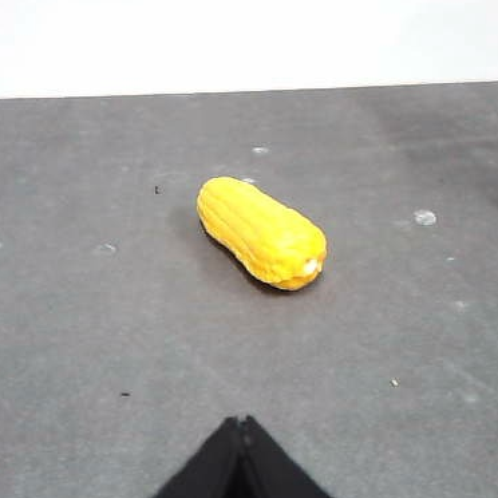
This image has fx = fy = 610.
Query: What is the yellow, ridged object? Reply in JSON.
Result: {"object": "corn cob"}
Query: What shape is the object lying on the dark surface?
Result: Elongated, with rounded ends
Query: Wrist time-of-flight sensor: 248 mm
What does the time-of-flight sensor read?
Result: 248 mm
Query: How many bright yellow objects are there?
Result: There is one bright yellow object.
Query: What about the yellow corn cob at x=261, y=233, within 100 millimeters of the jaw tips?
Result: No
